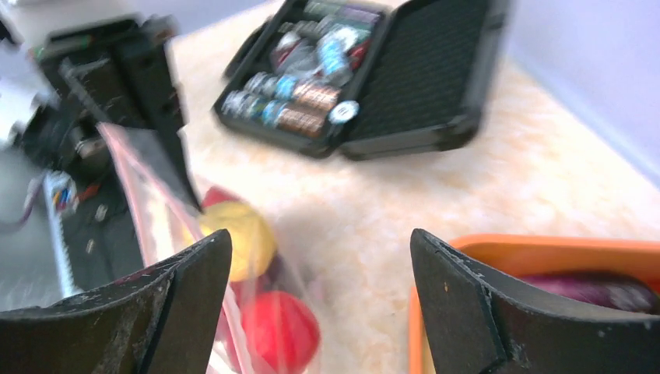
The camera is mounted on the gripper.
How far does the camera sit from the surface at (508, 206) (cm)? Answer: 50.2 centimetres
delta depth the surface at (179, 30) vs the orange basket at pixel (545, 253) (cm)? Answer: 41.6 centimetres
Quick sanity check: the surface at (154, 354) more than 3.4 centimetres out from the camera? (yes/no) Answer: yes
